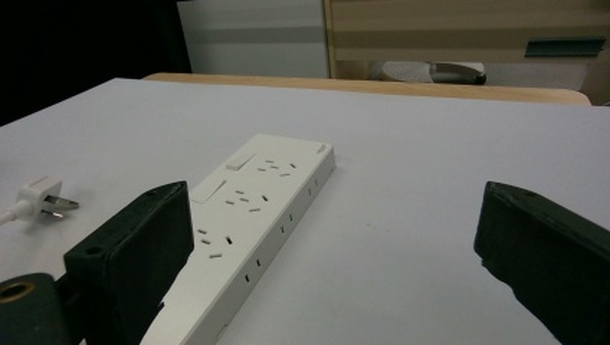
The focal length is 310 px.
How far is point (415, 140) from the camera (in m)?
0.317
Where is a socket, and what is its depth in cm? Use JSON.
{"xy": [251, 200], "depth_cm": 23.4}
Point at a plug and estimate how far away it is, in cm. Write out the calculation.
Position in the image: (39, 200)
Endpoints: (34, 181), (39, 214)
Size in the image = sqrt((39 - 34)^2 + (214 - 181)^2) = 33 px
Actual size ≈ 2.9 cm
Distance = focal length * actual size / size in the image = 310 * 2.9 / 33 = 27.2 cm
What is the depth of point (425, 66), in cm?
188.6
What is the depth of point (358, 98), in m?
0.416
